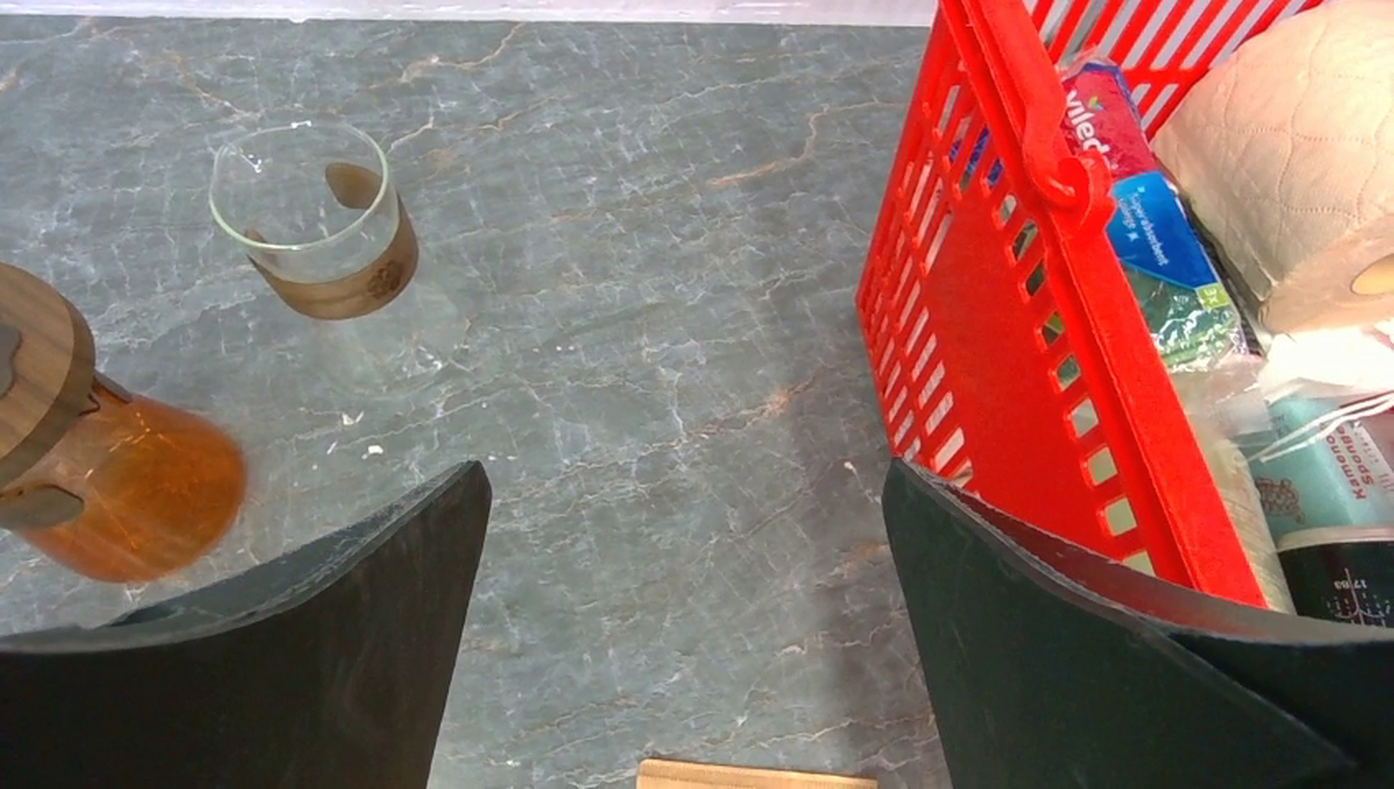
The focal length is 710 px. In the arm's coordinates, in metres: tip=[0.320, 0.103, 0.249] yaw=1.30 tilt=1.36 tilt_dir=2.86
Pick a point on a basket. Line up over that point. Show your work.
Basket: pixel (1023, 387)
Going straight down, the gripper lands at: (658, 641)
Gap right in the picture ≈ 0.120 m
Gap up in the picture ≈ 0.060 m
Picture right, in the arm's axes = (cos(yaw), sin(yaw)) = (cos(1.30), sin(1.30)) = (0.267, 0.964)
Picture up, in the arm's axes = (-sin(yaw), cos(yaw)) = (-0.964, 0.267)
Move = gap right × picture right + gap up × picture up = 0.120 × (0.267, 0.964) + 0.060 × (-0.964, 0.267) = (-0.026, 0.132) m
Goal = tip + move = (0.320, 0.103) + (-0.026, 0.132) = (0.294, 0.235) m
Distance to move = √((-0.026)² + 0.132²) = 0.135 m
Already lined up (within 0.02 m)? 0.135 ≥ 0.02, so no
